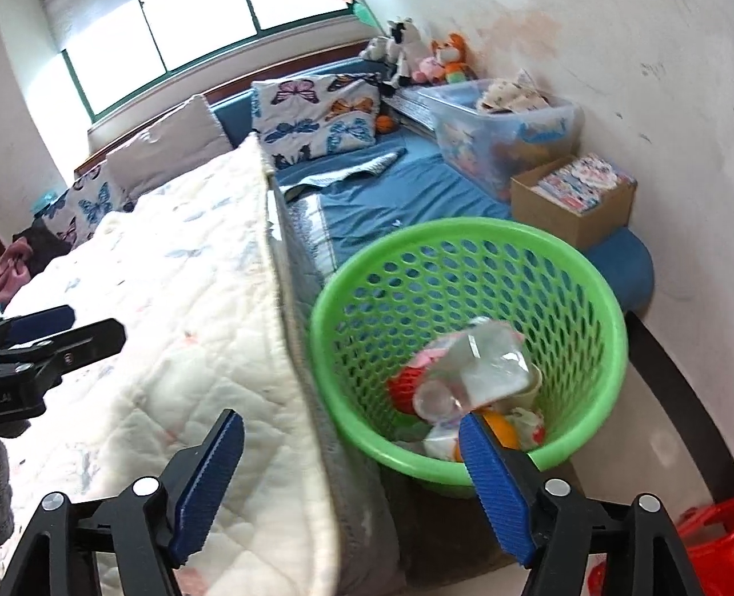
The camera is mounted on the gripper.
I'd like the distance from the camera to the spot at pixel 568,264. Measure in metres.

Approximately 0.30 m.

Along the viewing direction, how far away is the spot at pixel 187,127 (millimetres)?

Around 1338 mm.

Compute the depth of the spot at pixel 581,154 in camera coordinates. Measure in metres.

About 0.78 m from the camera.

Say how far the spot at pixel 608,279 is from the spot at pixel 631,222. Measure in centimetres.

approx 22 cm

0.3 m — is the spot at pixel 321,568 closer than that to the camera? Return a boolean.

True

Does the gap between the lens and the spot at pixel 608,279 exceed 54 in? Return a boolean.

False

